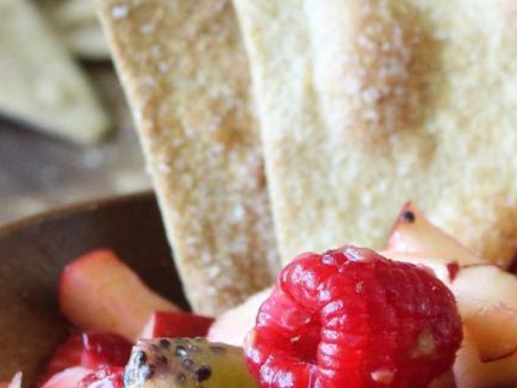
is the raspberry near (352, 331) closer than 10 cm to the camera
No.
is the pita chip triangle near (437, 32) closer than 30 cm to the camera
No.
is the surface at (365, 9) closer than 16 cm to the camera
No.
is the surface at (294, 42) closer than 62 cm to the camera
Yes.
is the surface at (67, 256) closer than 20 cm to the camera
No.
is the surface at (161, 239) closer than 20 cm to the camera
No.
